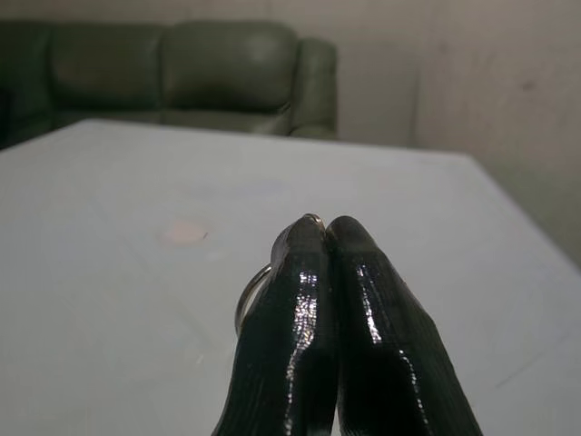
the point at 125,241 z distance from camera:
35.3cm.
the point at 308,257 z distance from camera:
7.3cm.
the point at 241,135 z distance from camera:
87.8cm.
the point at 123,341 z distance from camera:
24.4cm.
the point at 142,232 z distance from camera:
36.8cm.
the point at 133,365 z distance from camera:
22.8cm.
